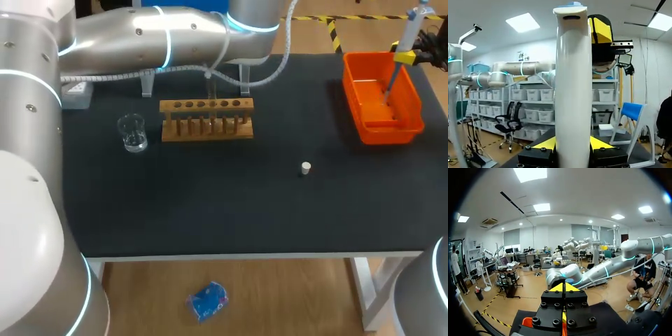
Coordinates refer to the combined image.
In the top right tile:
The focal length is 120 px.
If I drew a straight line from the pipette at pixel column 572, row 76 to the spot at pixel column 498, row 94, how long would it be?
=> Straight line: 300 cm.
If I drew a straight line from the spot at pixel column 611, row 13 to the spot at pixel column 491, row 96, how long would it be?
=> Straight line: 339 cm.
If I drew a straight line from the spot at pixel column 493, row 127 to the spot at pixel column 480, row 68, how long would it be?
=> Straight line: 185 cm.
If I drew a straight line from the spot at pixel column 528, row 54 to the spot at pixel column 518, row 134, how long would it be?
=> Straight line: 210 cm.
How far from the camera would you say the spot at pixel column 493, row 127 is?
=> Close to 265 cm.
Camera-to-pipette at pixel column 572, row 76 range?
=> I'd estimate 9 cm.
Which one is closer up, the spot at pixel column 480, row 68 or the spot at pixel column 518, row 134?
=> The spot at pixel column 518, row 134, it seems.
